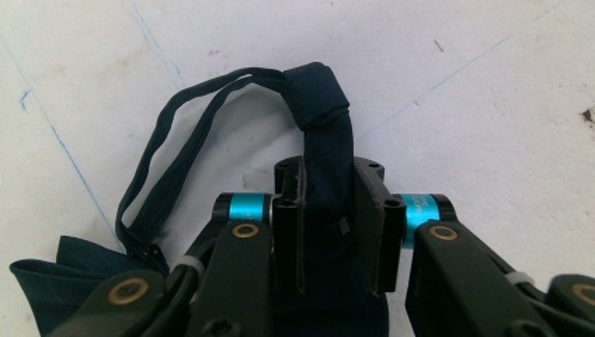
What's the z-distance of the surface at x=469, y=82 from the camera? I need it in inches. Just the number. 4.4
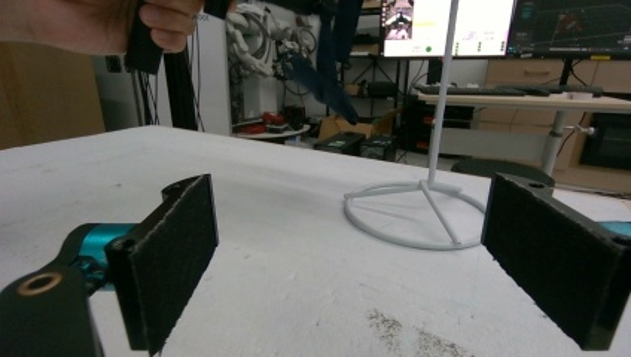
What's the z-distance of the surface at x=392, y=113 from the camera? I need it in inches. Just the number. 109.9
